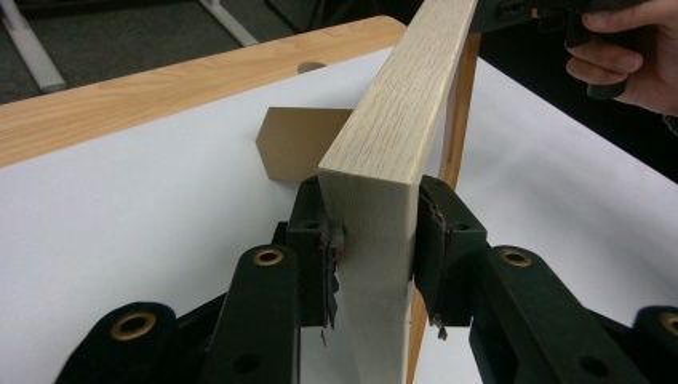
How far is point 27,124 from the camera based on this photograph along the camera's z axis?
0.304 meters

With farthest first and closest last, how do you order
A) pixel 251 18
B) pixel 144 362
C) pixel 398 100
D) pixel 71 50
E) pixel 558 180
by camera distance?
pixel 251 18 → pixel 71 50 → pixel 558 180 → pixel 398 100 → pixel 144 362

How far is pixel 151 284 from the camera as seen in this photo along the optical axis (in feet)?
0.747

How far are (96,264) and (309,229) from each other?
0.218 meters

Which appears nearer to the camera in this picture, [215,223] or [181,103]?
[215,223]

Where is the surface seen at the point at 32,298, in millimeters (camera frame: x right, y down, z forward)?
(-185, 64, 208)

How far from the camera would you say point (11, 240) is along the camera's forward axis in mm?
225

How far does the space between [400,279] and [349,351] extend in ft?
0.519

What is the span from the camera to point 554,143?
0.441m

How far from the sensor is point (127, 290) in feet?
0.727

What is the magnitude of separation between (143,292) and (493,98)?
46.6cm

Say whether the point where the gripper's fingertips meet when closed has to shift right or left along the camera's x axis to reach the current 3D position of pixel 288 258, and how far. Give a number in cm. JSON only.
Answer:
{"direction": "left", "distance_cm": 2.0}

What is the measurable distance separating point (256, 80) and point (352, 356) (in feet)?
1.066

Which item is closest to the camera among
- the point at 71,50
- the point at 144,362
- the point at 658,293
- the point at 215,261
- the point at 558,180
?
the point at 144,362

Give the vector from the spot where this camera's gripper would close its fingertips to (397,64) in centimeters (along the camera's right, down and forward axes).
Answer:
(1.0, -5.1, 0.6)

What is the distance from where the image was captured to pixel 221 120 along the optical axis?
1.103 feet

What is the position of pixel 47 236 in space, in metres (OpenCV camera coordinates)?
(-0.196, 0.029, 0.231)

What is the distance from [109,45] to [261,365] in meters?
1.650

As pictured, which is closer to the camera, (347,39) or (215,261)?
(215,261)

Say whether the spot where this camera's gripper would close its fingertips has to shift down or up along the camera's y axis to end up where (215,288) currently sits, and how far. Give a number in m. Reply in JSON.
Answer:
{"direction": "down", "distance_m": 0.058}

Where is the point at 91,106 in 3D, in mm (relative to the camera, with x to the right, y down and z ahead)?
(-240, -84, 335)

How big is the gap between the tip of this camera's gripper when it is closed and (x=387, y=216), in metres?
0.033

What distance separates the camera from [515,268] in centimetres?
6.8

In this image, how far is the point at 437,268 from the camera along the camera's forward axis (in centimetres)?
8.1

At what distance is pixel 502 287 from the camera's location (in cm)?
6.4

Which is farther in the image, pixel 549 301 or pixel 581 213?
pixel 581 213

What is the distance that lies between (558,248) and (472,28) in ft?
0.739
